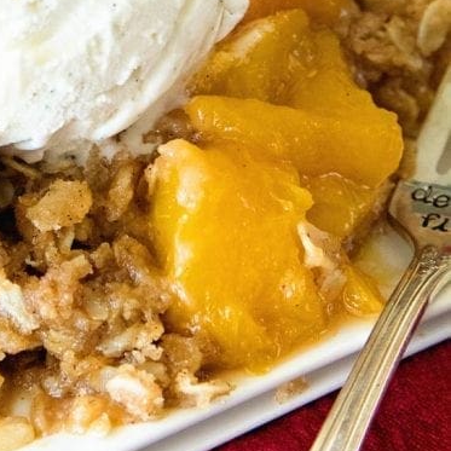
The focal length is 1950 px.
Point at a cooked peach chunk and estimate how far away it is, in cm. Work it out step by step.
Location: (235, 252)
Edge pixels: (185, 140), (275, 358)
Span in the image = √((275 - 185)² + (358 - 140)²) = 236 px
Physical span ≈ 3.3 cm
Distance = focal length · physical span / span in the image = 1950 · 3.3 / 236 = 27.3 cm
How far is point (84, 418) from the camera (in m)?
0.266
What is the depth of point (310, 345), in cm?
27.4
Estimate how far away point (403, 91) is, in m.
0.307
